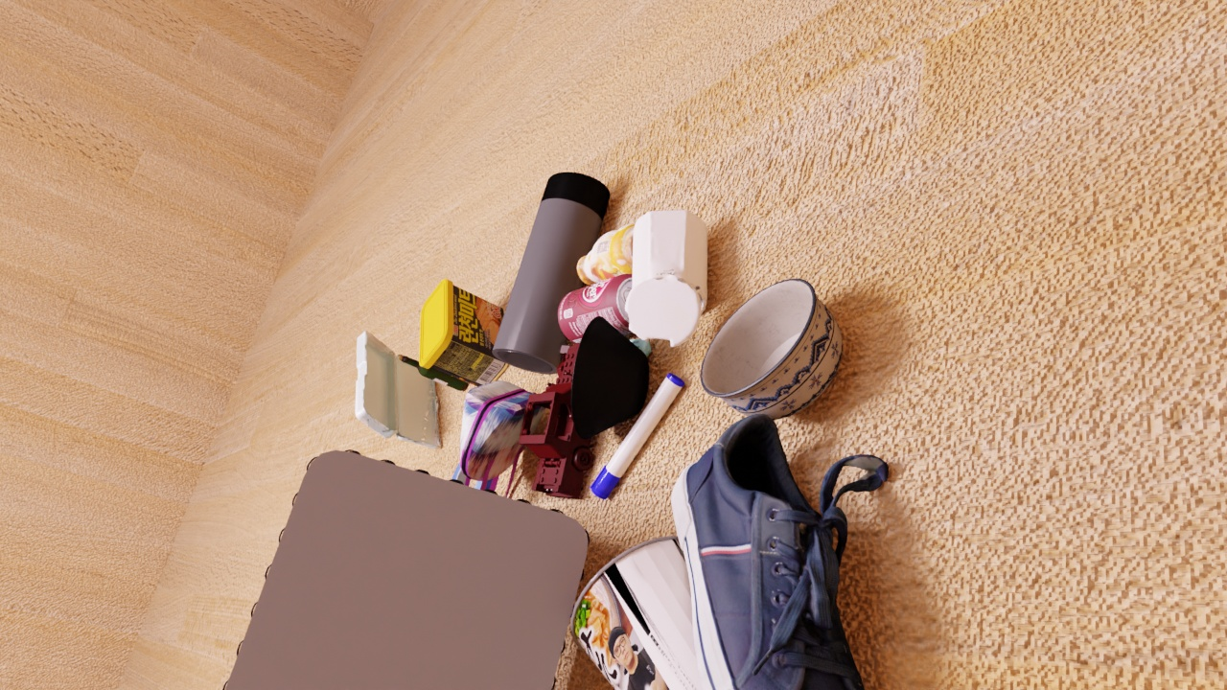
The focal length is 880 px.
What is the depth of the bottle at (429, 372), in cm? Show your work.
Edge pixels: (399, 358), (467, 388)
True span ~ 10.6 cm
Span in pixels = sqrt((467 - 399)**2 + (388 - 358)**2) = 74 px
Distance from the camera = focal length * true span / span in pixels = 880 * 10.6 / 74 = 126.1 cm
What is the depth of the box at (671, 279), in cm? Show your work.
Edge pixels: (685, 210), (672, 346)
True span ~ 13.3 cm
Span in pixels = sqrt((685 - 672)**2 + (346 - 210)**2) = 137 px
Distance from the camera = focal length * true span / span in pixels = 880 * 13.3 / 137 = 85.4 cm
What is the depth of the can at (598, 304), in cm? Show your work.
Edge pixels: (557, 313), (627, 313)
True span ~ 7.6 cm
Span in pixels = 627 - 557 = 70 px
Distance from the camera = focal length * true span / span in pixels = 880 * 7.6 / 70 = 95.5 cm
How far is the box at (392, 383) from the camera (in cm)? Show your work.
Edge pixels: (362, 333), (438, 447)
True span ~ 20.3 cm
Span in pixels = sqrt((438 - 362)**2 + (447 - 333)**2) = 137 px
Distance from the camera = focal length * true span / span in pixels = 880 * 20.3 / 137 = 130.4 cm
